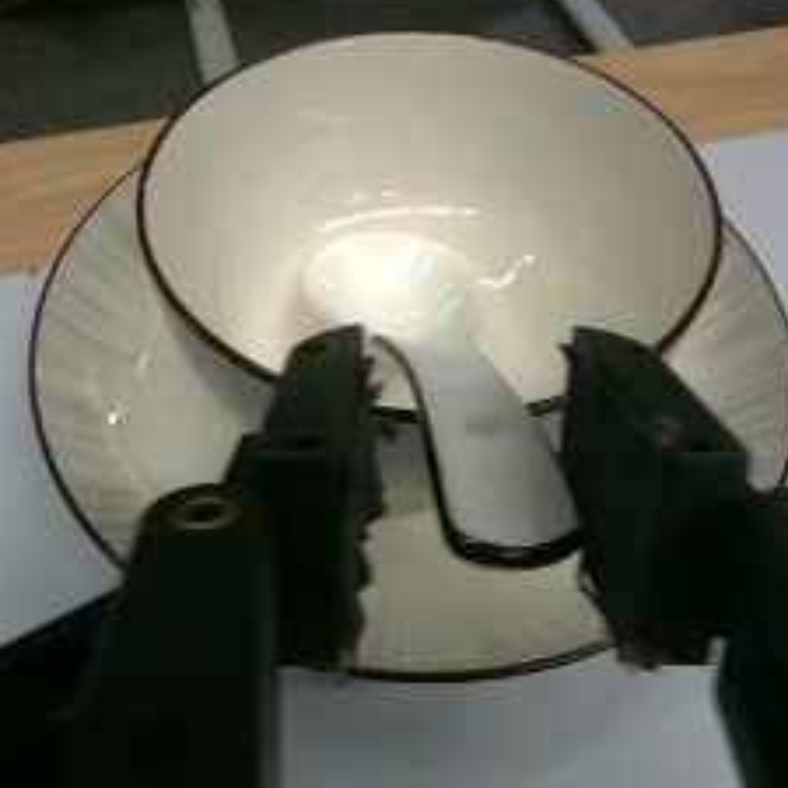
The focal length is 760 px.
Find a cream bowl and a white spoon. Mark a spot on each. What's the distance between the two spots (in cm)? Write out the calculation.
Cream bowl: pixel (443, 138), depth ≈ 19.2 cm
White spoon: pixel (386, 281), depth ≈ 18.7 cm
Offset across the image ≈ 4.0 cm
Depth offset = 19.2 - 18.7 = 0.5 cm
Straight-line distance = sqrt(offset across the image^2 + depth offset^2) = sqrt(4.0^2 + 0.5^2) = 4.0 cm
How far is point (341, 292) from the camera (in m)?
0.184
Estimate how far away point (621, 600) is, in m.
0.083
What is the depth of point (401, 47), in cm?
18.2
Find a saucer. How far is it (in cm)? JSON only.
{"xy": [152, 404], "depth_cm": 18.7}
